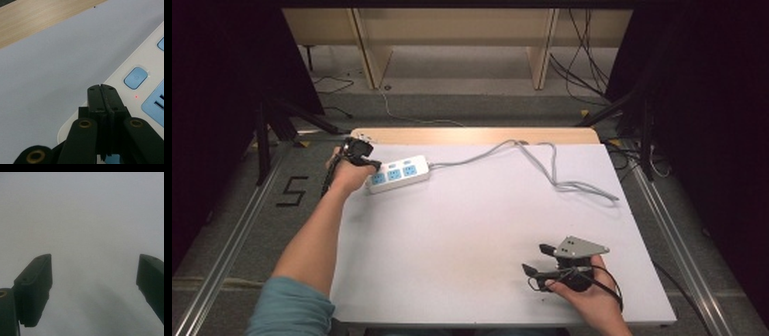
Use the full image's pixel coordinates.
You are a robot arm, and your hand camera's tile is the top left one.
[INFO] measured depth of the blue button near (135, 77): 118 millimeters
[INFO] the blue button near (135, 77) span across: 11 millimeters
